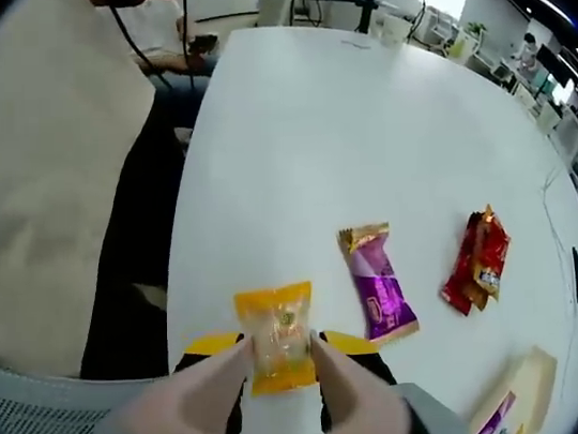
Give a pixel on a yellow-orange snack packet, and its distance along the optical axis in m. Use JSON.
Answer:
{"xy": [276, 333], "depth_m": 0.124}

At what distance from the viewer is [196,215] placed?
175mm

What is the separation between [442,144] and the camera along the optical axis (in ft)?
0.757

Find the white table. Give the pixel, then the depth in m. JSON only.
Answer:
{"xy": [364, 134], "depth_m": 0.224}

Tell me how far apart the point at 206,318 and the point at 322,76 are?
1.071 feet

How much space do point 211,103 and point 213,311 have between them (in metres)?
0.236

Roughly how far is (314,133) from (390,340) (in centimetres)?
19.7

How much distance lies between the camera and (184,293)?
5.76 inches

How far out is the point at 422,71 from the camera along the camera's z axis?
1.118ft

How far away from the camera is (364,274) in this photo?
144 millimetres

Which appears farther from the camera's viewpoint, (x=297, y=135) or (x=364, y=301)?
(x=297, y=135)

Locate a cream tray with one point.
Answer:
(522,397)

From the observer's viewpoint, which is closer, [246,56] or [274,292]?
[274,292]

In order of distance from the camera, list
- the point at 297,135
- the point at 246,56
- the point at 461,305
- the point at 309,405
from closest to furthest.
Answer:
the point at 309,405 < the point at 461,305 < the point at 297,135 < the point at 246,56

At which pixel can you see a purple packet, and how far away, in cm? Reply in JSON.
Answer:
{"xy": [379, 298], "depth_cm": 13.4}

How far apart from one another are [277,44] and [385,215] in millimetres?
384

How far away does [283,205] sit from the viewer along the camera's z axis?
181mm

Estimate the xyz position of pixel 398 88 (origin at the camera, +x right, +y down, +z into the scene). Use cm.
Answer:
(17.3, -20.3, 28.5)

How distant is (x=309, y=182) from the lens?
19.2 cm

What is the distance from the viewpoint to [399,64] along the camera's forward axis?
33.9 centimetres

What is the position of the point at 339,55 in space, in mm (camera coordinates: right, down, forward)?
(94, -295, 328)
